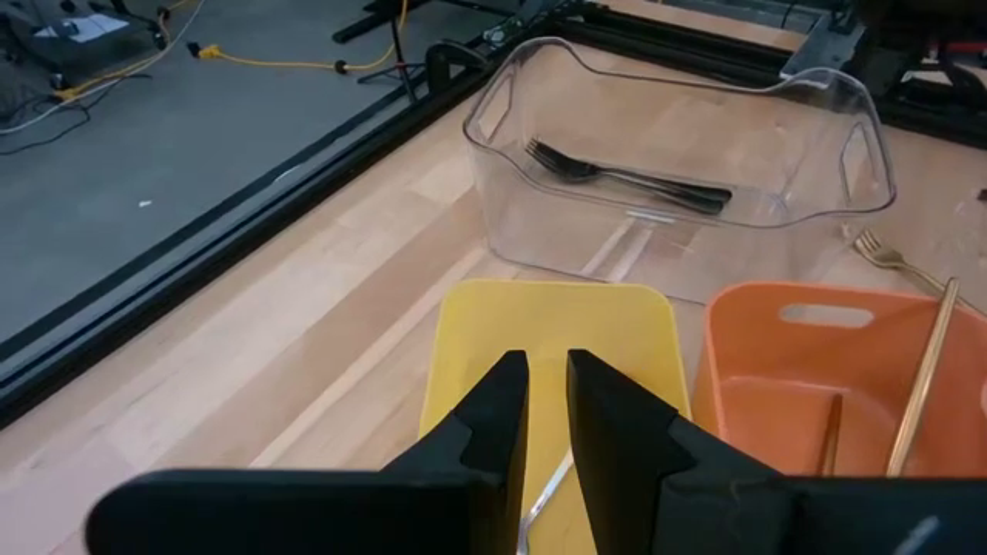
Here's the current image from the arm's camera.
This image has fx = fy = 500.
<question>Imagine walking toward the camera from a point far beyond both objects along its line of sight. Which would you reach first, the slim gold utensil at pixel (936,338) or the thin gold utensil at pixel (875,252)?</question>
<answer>The thin gold utensil</answer>
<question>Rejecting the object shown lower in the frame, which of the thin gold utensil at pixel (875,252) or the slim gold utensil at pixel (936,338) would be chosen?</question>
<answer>The thin gold utensil</answer>
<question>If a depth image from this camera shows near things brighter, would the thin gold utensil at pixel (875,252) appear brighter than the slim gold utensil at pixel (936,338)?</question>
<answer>No</answer>
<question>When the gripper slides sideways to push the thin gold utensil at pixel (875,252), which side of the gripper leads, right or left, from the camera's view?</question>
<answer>Right</answer>
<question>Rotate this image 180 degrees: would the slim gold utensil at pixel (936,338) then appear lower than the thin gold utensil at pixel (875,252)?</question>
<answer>No</answer>
